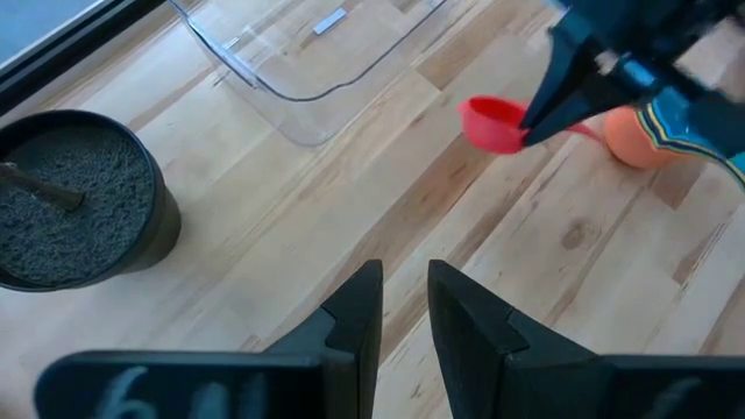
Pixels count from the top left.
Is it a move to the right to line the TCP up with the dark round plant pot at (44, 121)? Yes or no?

no

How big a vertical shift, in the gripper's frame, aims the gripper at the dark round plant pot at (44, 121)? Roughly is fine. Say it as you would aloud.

twenty-seven millimetres up

